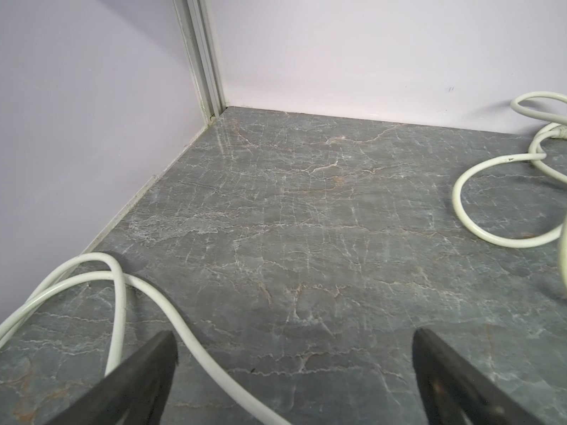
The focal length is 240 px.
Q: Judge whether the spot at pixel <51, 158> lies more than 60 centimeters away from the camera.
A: no
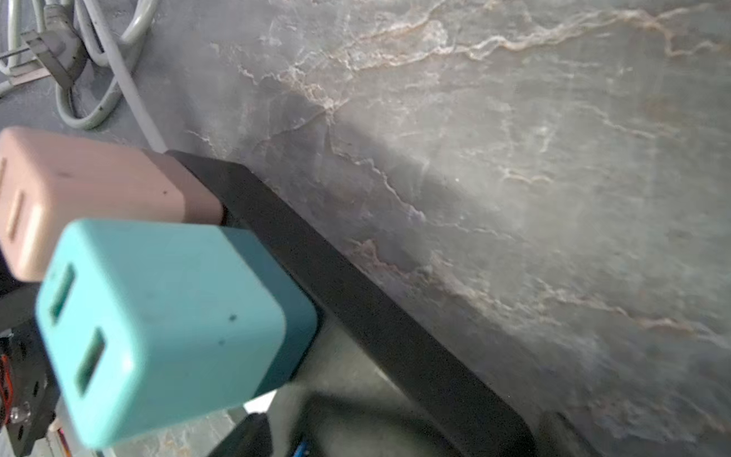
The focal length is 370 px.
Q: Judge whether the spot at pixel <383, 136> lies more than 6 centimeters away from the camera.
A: yes
